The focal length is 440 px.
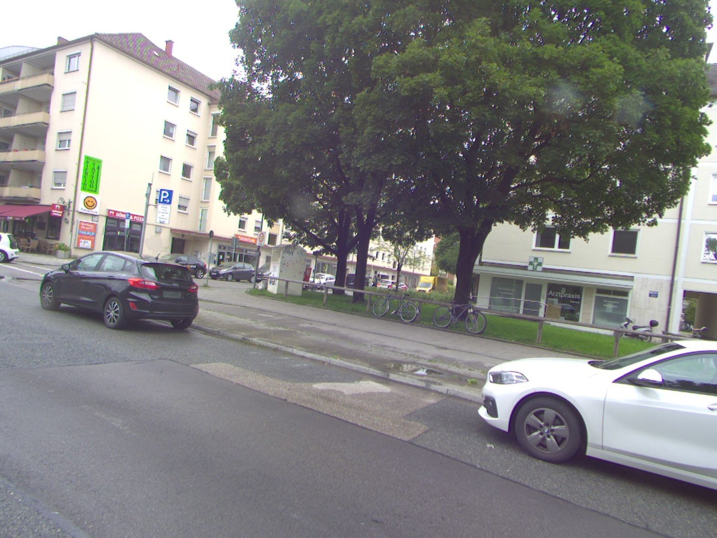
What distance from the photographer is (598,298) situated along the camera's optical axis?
81.1 feet

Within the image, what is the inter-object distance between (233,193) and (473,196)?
12232mm

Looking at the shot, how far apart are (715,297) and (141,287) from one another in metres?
29.9

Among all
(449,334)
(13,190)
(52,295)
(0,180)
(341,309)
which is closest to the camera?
(52,295)

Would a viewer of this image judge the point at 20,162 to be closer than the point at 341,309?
No

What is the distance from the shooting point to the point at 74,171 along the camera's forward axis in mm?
31676

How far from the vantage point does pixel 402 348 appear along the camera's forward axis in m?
9.99

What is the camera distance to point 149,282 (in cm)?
864

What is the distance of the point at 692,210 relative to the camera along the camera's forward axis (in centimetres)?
2280

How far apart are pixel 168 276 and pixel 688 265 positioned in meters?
25.0

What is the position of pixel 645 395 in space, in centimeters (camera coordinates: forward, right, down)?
(407, 271, 115)

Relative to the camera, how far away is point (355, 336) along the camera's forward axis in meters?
10.8

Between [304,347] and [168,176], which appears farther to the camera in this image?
[168,176]

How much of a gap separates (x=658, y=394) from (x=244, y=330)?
811 cm

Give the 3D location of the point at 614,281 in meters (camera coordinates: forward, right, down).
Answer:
(23.63, 13.87, 0.65)

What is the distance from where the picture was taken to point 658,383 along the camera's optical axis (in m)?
3.93

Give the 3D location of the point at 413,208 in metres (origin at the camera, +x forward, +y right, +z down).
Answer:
(14.60, 1.82, -1.90)

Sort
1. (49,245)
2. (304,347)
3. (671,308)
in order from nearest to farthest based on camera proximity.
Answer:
(304,347), (671,308), (49,245)

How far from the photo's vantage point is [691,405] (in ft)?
12.7

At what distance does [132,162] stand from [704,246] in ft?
123

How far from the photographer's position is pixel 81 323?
28.9ft

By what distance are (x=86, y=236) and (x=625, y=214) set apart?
32866mm

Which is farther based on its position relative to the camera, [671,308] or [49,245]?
[49,245]
